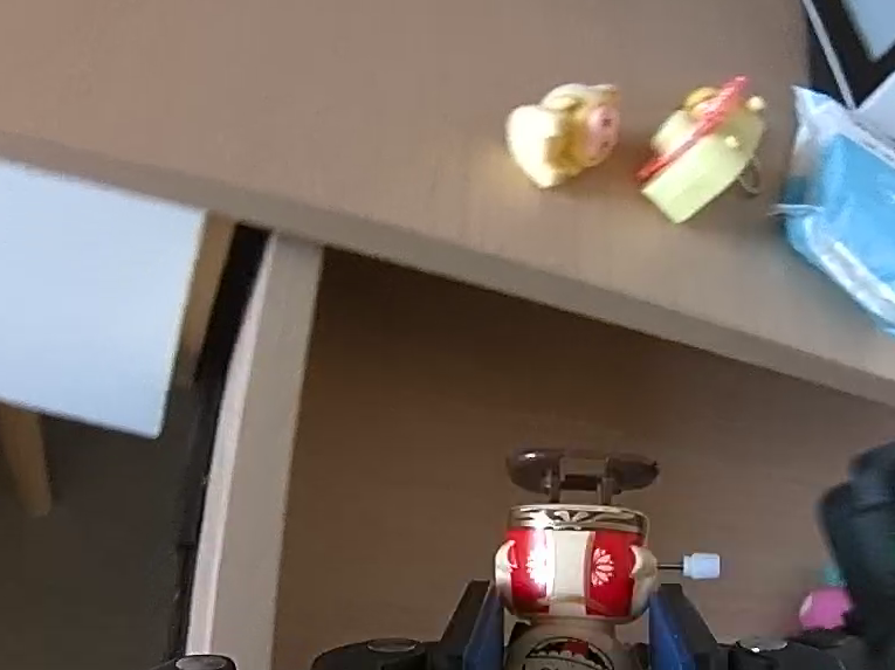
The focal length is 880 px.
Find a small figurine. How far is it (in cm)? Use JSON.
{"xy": [570, 132], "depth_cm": 27.8}
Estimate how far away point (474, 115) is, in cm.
28.9
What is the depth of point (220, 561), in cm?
21.0
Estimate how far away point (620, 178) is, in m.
0.309
